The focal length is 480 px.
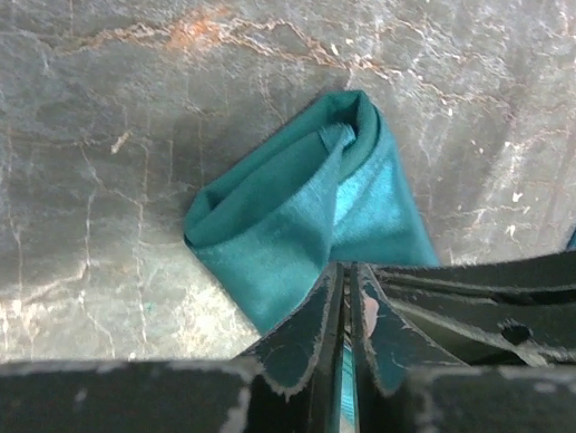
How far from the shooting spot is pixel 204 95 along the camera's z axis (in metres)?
0.15

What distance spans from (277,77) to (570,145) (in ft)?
0.83

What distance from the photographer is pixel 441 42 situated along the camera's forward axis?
0.20 m

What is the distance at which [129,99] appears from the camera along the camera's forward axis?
0.444 feet

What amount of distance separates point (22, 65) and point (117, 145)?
29 millimetres

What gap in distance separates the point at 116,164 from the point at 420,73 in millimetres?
127

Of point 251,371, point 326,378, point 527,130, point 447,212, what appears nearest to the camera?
point 251,371

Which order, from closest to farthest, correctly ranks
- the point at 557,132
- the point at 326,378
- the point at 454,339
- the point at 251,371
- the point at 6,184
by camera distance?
the point at 251,371 < the point at 326,378 < the point at 6,184 < the point at 454,339 < the point at 557,132

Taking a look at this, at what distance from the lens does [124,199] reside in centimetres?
14.5

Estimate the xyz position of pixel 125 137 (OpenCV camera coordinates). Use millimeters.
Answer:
(-44, -22, 138)

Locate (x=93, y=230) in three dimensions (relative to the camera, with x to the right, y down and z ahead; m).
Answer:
(-0.054, 0.004, 0.143)

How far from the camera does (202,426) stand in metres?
0.03

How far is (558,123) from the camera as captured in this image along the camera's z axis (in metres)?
0.29

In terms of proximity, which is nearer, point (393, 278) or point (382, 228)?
point (393, 278)

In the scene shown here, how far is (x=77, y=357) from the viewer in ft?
0.51

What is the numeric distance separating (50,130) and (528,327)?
0.15m

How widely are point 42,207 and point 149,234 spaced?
0.03 m

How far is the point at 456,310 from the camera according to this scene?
16.3cm

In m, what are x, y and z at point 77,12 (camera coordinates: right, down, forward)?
(-0.049, -0.048, 0.121)

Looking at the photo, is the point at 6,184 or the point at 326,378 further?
the point at 6,184

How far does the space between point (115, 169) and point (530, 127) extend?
0.24m

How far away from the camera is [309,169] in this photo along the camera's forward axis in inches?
6.24

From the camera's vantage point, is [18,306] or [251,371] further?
[18,306]
